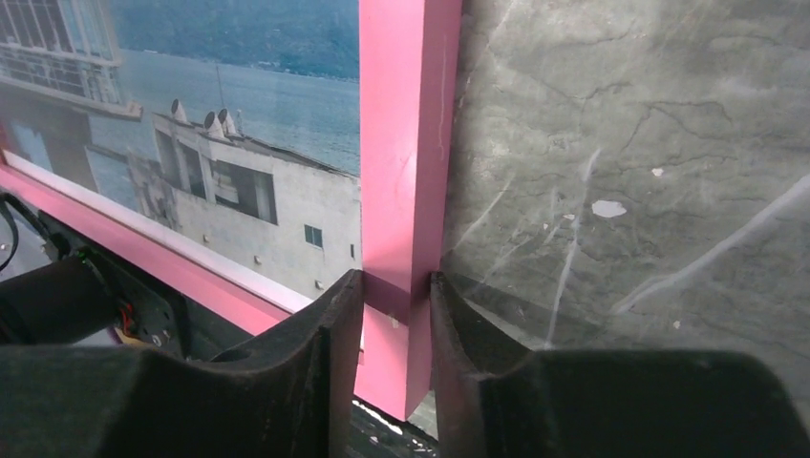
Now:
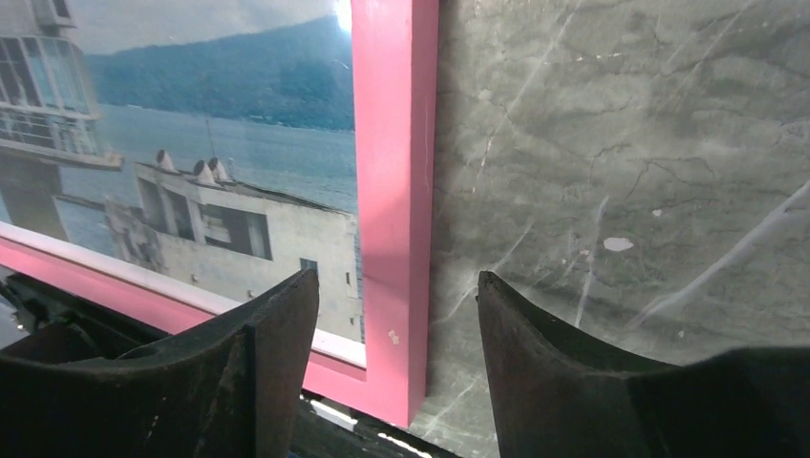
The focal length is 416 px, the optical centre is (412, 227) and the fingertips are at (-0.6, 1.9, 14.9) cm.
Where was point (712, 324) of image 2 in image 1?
[714, 316]
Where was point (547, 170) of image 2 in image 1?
[531, 114]
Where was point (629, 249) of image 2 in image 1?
[621, 216]
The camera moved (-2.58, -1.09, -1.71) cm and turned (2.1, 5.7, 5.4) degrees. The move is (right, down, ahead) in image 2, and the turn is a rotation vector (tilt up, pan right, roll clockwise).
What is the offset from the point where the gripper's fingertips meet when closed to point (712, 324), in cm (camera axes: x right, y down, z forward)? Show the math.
Match in image 1: (714, 316)
Lens distortion: small
Corrected for the turn = (714, 316) rotated by (-2.1, -5.7, -5.4) degrees = (664, 300)
Parallax in x = 664 − 712 = -48 px
Pixels from centre = 664 − 412 = 252 px
Depth = (focal length × move right − pixels from centre × move ahead) ÷ parallax = (416 × (-2.58) − 252 × (-1.71)) ÷ (-48) = (-1073.28 − (-430.92)) ÷ (-48) = -642.36 ÷ (-48) = 13.4 cm
Right of the camera = (x − centre x) × depth ÷ focal length = (712 − 412) × 13.4 ÷ 416 = 9.7 cm
Down from the camera = (y − centre y) × depth ÷ focal length = (324 − 227) × 13.4 ÷ 416 = 3.1 cm
From the fingertips = (right, down, depth) − fingertips = (9.7, 3.1, 13.4) − (-0.6, 1.9, 14.9) = (10.3, 1.2, -1.5) cm
Would closing now pinch that exact spot? no
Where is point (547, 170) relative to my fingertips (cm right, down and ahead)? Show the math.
Match in image 1: (531, 114)
Lens distortion: small
Corrected for the turn = (531, 114) rotated by (-2.1, -5.7, -5.4) degrees = (476, 124)
Parallax in x = 476 − 547 = -71 px
Pixels from centre = 476 − 412 = 64 px
Depth = (focal length × move right − pixels from centre × move ahead) ÷ parallax = (416 × (-2.58) − 64 × (-1.71)) ÷ (-71) = (-1073.28 − (-109.44)) ÷ (-71) = -963.84 ÷ (-71) = 13.6 cm
Right of the camera = (x − centre x) × depth ÷ focal length = (547 − 412) × 13.6 ÷ 416 = 4.4 cm
Down from the camera = (y − centre y) × depth ÷ focal length = (170 − 227) × 13.6 ÷ 416 = -1.9 cm
From the fingertips = (right, down, depth) − fingertips = (4.4, -1.9, 13.6) − (-0.6, 1.9, 14.9) = (5.0, -3.8, -1.3) cm
Would closing now pinch that exact spot? no
